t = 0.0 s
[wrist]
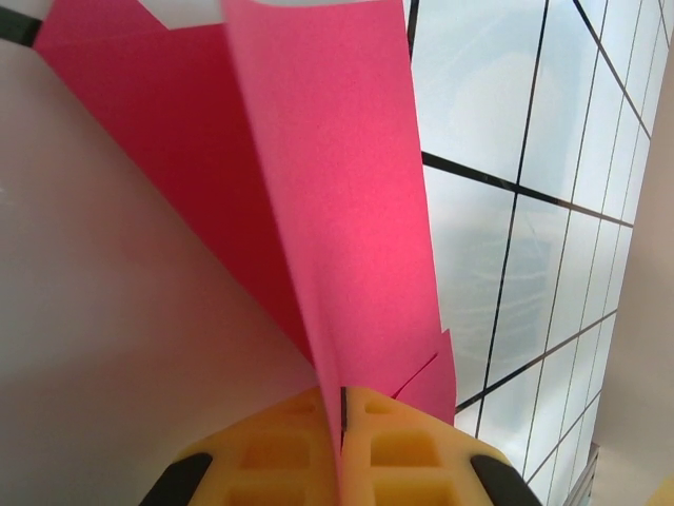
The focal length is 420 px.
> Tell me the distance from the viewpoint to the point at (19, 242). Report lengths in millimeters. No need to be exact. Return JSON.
{"value_mm": 58}
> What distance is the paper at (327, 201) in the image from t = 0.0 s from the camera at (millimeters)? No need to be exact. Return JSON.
{"value_mm": 100}
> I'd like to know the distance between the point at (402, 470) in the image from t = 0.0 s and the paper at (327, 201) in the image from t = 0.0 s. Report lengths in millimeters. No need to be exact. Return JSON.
{"value_mm": 61}
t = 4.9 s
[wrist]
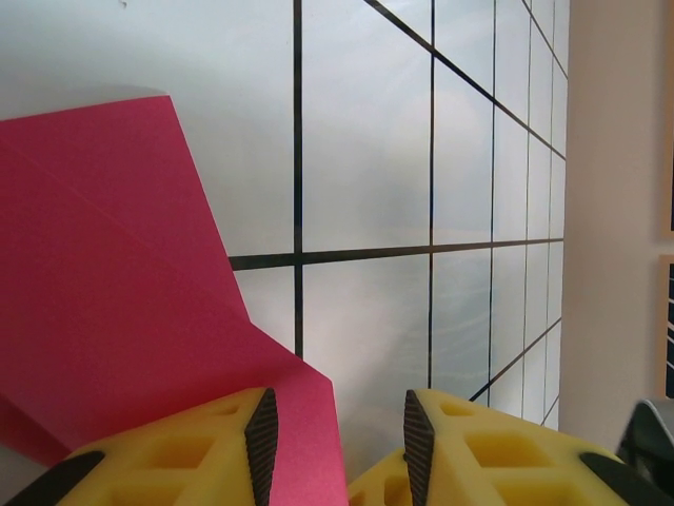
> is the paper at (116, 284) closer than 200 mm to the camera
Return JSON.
{"value": true}
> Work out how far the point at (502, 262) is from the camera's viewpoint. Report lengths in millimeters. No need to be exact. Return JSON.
{"value_mm": 315}
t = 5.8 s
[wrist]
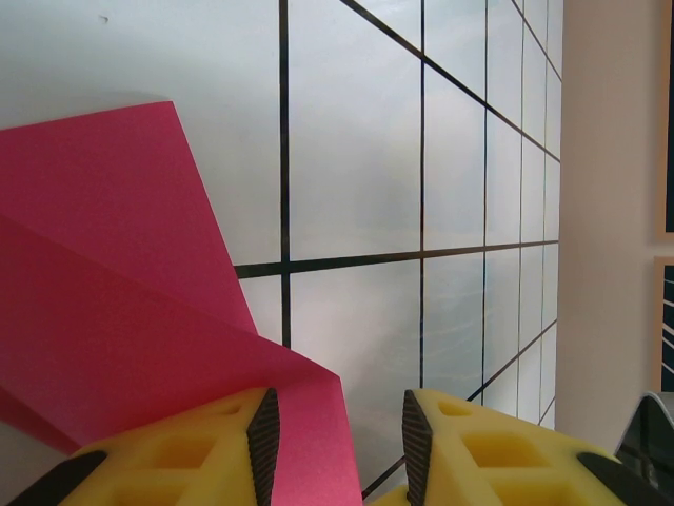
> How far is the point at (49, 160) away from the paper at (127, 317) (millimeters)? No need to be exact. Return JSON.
{"value_mm": 35}
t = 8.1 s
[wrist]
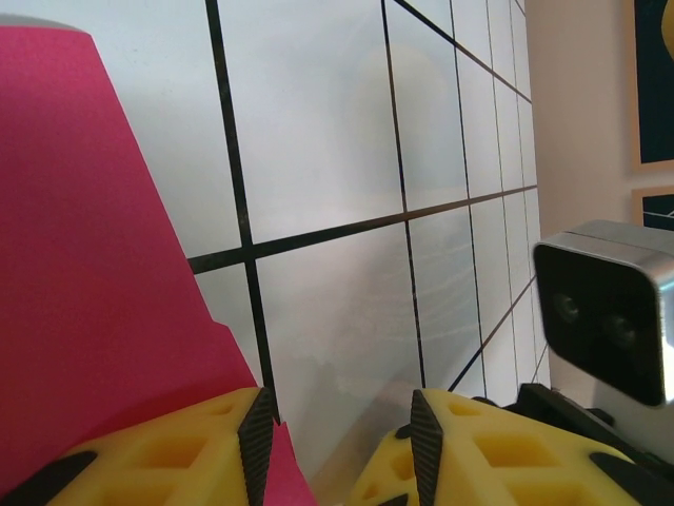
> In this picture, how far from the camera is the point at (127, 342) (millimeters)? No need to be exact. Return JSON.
{"value_mm": 75}
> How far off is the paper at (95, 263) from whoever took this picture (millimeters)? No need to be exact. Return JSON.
{"value_mm": 72}
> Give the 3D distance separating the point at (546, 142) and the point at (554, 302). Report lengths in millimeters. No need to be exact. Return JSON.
{"value_mm": 511}
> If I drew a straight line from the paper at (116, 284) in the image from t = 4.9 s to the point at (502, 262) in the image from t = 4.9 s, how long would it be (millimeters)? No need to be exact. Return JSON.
{"value_mm": 287}
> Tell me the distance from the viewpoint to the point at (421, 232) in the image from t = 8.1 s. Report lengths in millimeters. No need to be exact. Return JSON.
{"value_mm": 205}
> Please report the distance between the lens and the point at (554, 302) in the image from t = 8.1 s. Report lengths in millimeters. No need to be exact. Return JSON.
{"value_mm": 137}
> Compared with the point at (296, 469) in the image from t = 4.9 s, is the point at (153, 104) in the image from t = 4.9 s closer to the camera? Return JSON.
{"value": true}
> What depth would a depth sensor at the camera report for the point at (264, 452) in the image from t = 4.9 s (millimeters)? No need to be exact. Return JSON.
{"value_mm": 84}
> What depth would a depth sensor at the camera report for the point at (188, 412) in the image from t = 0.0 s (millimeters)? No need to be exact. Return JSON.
{"value_mm": 83}
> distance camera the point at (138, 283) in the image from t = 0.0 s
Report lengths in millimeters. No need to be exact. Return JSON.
{"value_mm": 72}
